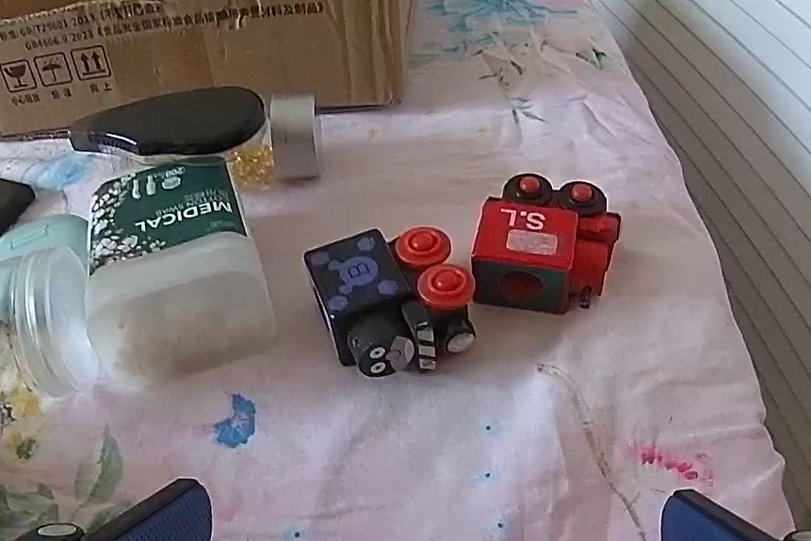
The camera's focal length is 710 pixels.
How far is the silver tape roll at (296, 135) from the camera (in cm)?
30.9
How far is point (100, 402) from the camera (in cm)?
23.4
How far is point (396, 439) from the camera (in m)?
0.23
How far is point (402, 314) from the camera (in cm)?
23.2
